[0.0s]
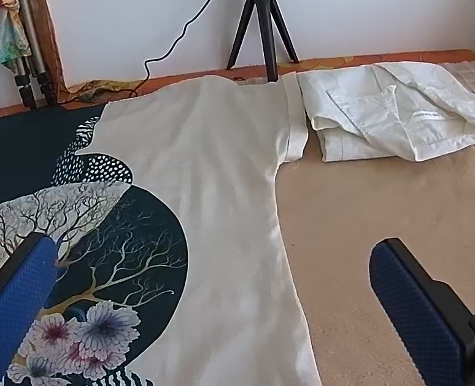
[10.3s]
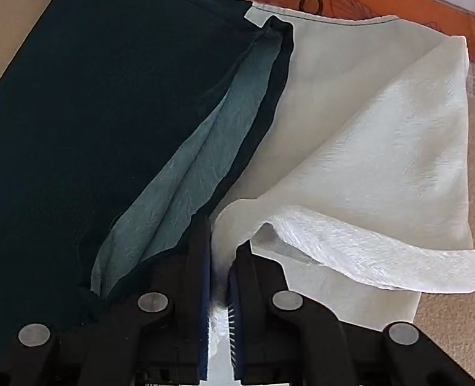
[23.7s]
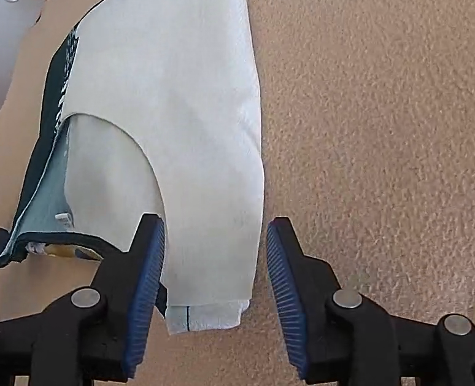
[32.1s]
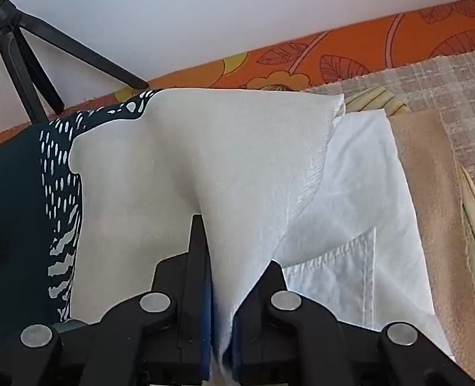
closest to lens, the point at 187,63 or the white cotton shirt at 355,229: The white cotton shirt at 355,229.
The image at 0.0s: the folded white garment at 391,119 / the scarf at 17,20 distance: 596 millimetres.
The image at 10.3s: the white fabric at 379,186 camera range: 157 millimetres.
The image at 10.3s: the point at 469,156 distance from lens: 199 millimetres.
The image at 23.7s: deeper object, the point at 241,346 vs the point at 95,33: The point at 95,33.
